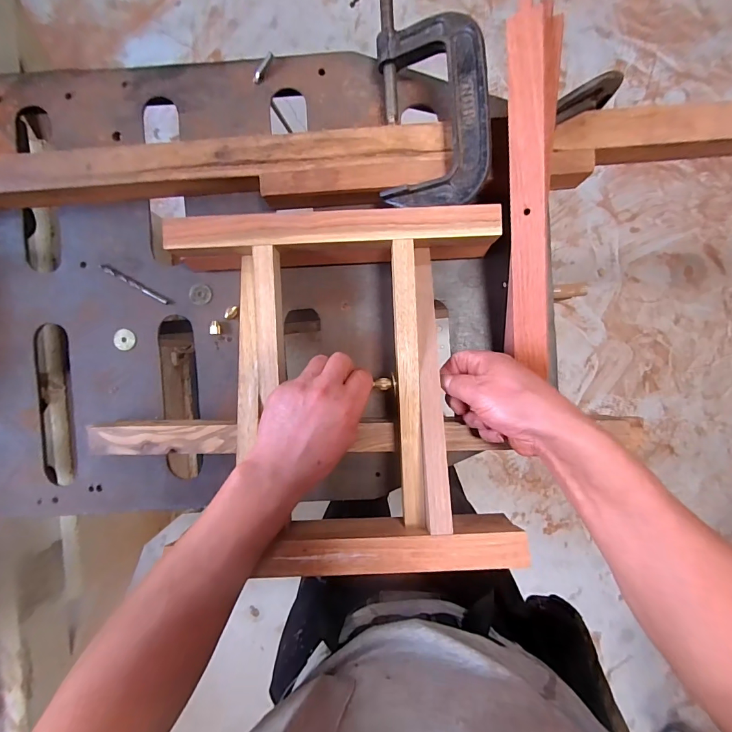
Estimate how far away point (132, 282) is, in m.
0.430
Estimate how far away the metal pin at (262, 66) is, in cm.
42.3
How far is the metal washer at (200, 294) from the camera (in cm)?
43.5
